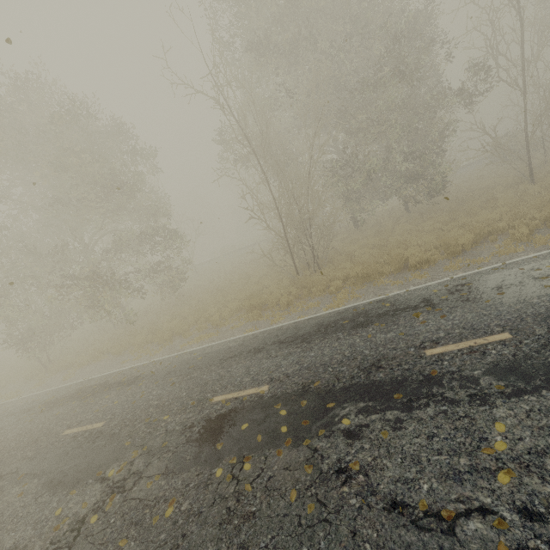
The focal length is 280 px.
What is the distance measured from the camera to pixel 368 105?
15.1m

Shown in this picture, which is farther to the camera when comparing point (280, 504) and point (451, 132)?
point (451, 132)

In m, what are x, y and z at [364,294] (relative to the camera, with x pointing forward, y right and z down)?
(10.15, 3.31, 0.71)

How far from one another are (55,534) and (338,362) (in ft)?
19.8

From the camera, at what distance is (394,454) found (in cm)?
391

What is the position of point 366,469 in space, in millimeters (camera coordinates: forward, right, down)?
(3854, 1282, 2728)

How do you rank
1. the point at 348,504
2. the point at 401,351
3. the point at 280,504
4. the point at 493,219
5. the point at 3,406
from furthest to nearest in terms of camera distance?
the point at 3,406
the point at 493,219
the point at 401,351
the point at 280,504
the point at 348,504

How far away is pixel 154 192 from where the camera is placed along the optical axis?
2288 cm

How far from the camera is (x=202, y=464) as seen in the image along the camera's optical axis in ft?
16.4

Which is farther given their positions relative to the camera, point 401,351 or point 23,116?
point 23,116

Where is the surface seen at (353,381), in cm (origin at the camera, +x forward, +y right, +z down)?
(557, 159, 215)

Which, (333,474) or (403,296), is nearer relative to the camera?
(333,474)

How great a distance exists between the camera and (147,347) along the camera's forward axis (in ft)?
44.2

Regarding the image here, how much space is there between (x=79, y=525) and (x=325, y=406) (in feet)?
15.6

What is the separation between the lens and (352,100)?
49.3ft

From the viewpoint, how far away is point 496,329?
17.9 ft

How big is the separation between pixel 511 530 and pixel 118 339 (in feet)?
62.8

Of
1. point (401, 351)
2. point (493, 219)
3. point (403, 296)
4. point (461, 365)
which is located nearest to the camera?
point (461, 365)

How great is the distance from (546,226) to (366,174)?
27.5 ft

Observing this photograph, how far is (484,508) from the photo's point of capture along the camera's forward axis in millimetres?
3016

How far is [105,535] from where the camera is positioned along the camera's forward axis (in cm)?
441

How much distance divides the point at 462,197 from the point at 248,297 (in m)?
17.0

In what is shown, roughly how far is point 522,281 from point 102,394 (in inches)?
515
